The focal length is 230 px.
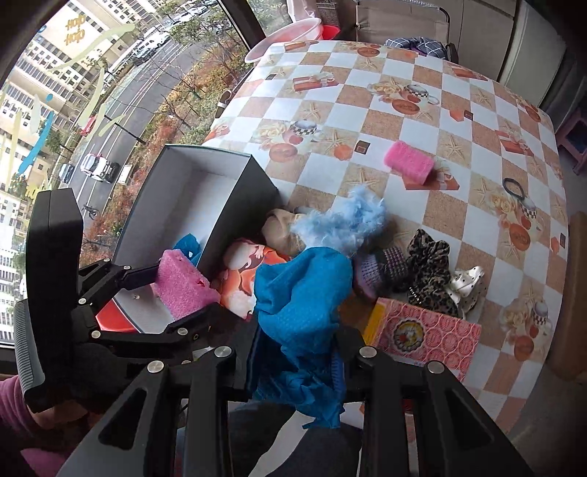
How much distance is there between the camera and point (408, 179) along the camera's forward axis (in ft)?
0.958

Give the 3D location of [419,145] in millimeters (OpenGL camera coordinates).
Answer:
(198, 169, -295)

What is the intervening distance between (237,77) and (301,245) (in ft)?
9.001

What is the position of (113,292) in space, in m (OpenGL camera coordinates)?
(-0.151, -0.034, -0.141)

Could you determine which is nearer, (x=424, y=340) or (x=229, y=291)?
(x=424, y=340)

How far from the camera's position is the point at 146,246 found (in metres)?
0.364

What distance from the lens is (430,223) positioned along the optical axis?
27.2 centimetres

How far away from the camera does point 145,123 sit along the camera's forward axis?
255.8 cm

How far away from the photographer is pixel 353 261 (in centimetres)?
24.7

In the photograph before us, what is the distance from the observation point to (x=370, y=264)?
24.2 centimetres

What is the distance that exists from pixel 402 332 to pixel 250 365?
0.103 meters

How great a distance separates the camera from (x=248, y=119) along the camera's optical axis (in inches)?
15.75

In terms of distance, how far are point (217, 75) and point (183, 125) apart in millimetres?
868

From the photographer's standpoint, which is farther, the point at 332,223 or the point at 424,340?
the point at 332,223

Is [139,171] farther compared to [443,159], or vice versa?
[139,171]

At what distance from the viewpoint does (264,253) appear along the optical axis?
26.3 centimetres

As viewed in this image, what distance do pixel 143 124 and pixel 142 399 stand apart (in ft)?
13.089

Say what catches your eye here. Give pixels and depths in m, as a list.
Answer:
- pink carton [429,335]: 0.123 m
- blue cloth [300,293]: 0.088 m
